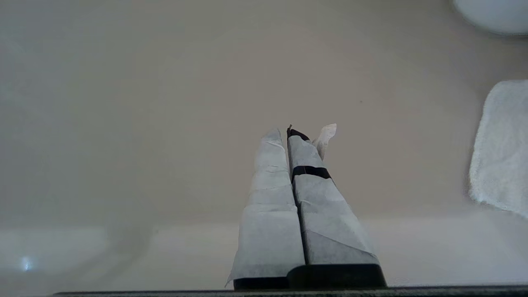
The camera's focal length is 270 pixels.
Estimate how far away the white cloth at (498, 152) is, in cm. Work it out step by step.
True size ≈ 12.7 cm
Endpoints: (498, 82), (498, 208)
Size in the image = 208 − 82 = 126 px
Depth = focal length × true size ÷ size in the image = 270 × 12.7 ÷ 126 = 27.2 cm
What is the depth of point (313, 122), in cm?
26.8
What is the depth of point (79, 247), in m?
0.240
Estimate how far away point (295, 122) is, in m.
0.268
